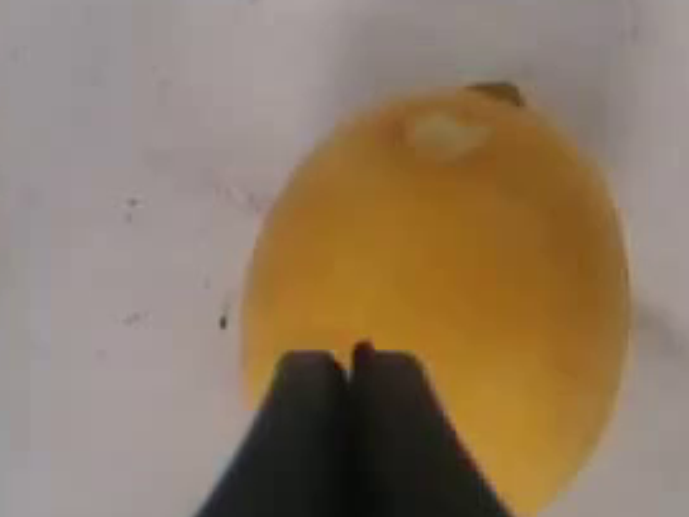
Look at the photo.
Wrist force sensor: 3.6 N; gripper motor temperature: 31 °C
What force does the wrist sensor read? 3.6 N
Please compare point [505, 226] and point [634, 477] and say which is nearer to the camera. Point [505, 226], I think.
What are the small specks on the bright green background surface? The surface is whitish, not green; the specks are dark marks
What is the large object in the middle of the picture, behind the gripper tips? It is a rounded yellow-orange fruit with a small dark stub at its top.
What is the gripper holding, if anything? Nothing that can be seen
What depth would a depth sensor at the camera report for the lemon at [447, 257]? Somewhere near 161 millimeters.
